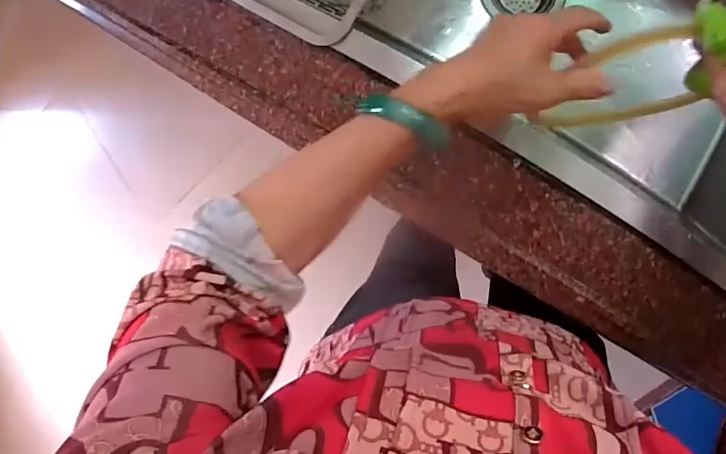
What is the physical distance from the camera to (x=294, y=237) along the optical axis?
12.98 inches

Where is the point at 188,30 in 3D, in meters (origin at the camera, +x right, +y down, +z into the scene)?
(-0.178, -0.197, 0.470)

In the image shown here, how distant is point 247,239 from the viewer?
0.29 m

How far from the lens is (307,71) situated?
44.9 centimetres

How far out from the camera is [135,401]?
198mm

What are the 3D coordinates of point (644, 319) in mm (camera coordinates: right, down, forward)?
(262, 93, 422)

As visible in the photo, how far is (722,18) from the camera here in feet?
0.92

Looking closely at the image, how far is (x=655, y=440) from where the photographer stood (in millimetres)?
240

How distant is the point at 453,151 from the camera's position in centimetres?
43.7

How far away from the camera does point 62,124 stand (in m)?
1.49

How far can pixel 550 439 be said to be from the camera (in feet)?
0.77
